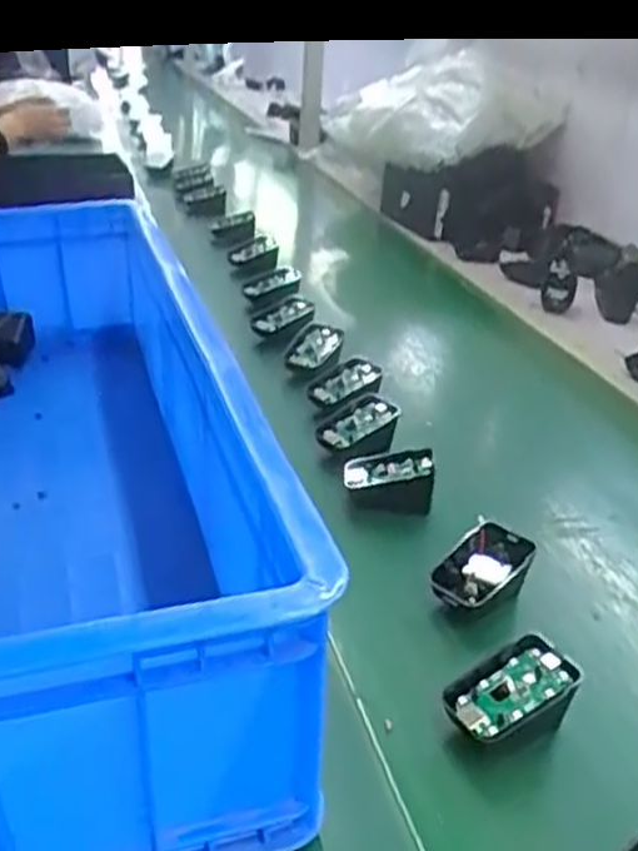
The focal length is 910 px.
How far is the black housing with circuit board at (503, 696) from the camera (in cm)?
49.1
